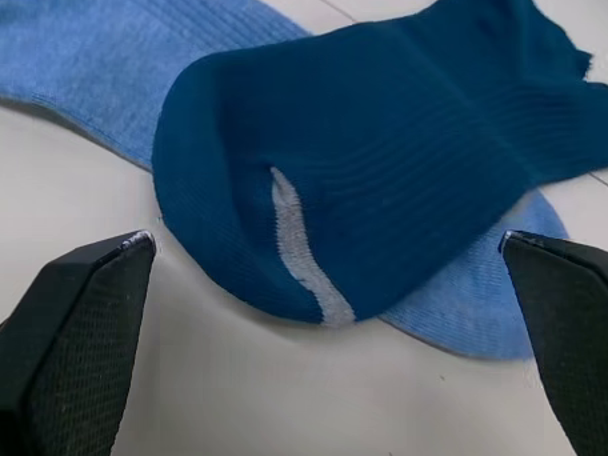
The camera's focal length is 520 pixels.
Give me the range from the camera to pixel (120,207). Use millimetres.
118 millimetres.
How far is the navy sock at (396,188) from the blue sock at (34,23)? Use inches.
4.0 inches.
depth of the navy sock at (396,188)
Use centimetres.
14.2 centimetres.
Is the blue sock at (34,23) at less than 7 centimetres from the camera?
Nope.
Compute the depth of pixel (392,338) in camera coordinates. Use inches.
5.3 inches.
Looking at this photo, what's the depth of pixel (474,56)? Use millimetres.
205 millimetres.
